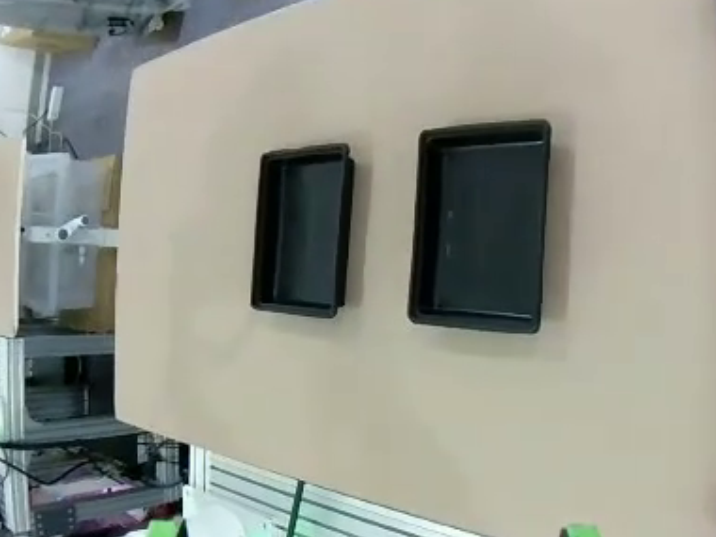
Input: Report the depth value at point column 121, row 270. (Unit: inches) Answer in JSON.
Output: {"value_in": 42.0}
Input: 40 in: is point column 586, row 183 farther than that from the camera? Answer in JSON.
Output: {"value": false}
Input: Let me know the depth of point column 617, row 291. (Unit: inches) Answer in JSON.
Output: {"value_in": 21.7}
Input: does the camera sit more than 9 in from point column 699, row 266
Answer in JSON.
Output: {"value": true}
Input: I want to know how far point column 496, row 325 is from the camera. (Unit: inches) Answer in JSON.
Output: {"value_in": 23.2}
